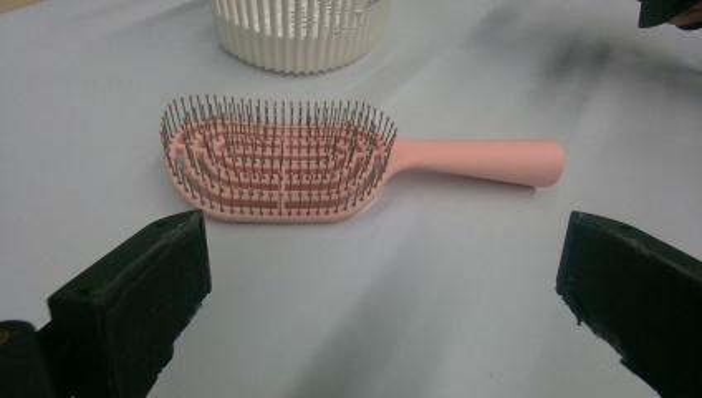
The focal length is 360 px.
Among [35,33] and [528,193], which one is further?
[35,33]

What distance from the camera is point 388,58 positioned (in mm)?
300

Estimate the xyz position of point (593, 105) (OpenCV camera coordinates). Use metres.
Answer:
(0.204, -0.078, 0.297)

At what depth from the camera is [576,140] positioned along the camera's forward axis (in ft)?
0.87

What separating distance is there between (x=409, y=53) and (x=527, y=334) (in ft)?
0.78

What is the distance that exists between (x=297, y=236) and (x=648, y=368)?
0.15m

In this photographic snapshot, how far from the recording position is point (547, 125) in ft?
0.90

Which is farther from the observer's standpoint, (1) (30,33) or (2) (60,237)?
(1) (30,33)

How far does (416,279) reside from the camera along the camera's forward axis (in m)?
0.18

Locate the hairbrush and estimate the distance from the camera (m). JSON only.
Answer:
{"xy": [282, 163], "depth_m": 0.199}

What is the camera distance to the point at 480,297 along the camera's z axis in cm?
17.9

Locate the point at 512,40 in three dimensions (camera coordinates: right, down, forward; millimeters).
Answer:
(159, -154, 348)

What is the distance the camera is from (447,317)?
17.1cm

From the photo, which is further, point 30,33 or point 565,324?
point 30,33

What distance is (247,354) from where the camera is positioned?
0.15 m

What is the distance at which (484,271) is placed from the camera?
0.618 ft

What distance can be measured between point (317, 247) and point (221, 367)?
2.70 inches

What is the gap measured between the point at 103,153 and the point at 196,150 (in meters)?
0.06
